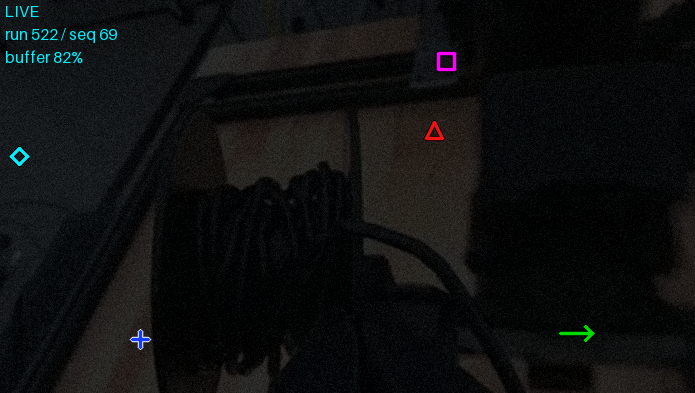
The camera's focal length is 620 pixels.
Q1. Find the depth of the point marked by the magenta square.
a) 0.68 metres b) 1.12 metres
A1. a

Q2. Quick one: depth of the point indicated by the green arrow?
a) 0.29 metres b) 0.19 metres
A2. b

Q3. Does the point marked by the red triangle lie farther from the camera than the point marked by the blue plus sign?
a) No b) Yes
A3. b

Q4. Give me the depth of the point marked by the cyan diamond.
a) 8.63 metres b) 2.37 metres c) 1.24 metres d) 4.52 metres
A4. b

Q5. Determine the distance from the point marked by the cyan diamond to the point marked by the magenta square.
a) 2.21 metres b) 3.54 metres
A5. a

